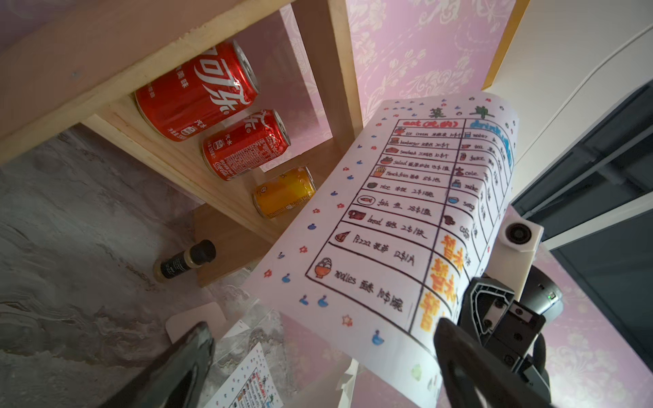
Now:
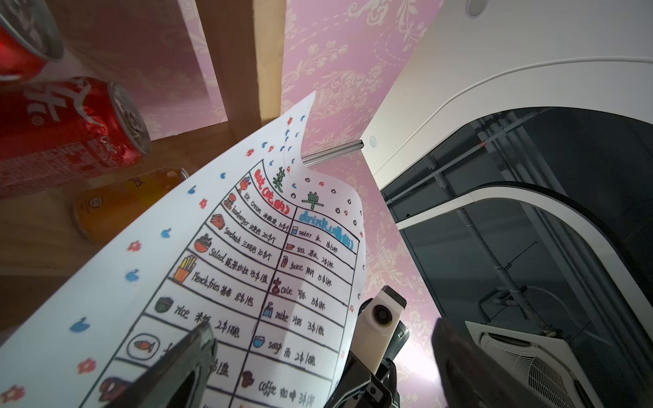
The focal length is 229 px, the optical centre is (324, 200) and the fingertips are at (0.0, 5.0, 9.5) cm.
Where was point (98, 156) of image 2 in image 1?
[269, 145]
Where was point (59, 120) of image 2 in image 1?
[255, 129]
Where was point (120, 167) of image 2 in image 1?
[278, 152]
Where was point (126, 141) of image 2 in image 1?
[281, 136]
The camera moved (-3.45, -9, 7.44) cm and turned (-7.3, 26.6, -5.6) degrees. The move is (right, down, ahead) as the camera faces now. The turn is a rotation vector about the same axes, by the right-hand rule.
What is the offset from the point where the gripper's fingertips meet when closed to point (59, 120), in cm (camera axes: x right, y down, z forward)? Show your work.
Match in image 1: (255, 129)
Lens distortion: small, but non-square pixels can throw off triangulation
Estimated depth ≈ 14.6 cm
Right of the camera ≈ -17.0 cm
Down from the camera ≈ -4.8 cm
From the fingertips = (right, down, depth) - fingertips = (-17.0, -4.8, 14.6) - (0.0, 5.0, 9.5) = (-17.0, -9.8, 5.1) cm
Between the fingers? no
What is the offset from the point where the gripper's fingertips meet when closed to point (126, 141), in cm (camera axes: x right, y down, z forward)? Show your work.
Match in image 1: (281, 136)
Lens distortion: small
Corrected for the turn = (281, 136) rotated by (7.3, -26.6, 5.6) degrees = (155, 72)
Parallax in y = 72 - 141 = -69 px
Pixels from centre = 72 - 200 = -128 px
Depth = (focal length · move down - pixels from centre · move ahead) / parallax = (229 · (-9) - (-128) · 7.44) / (-69) = (-2061 - (-952.32)) / (-69) = -1108.68 / (-69) = 16.1 cm
Right of the camera ≈ -13.9 cm
Down from the camera ≈ -3.9 cm
From the fingertips = (right, down, depth) - fingertips = (-13.9, -3.9, 16.1) - (0.0, 5.0, 9.5) = (-13.9, -8.9, 6.6) cm
Between the fingers? no
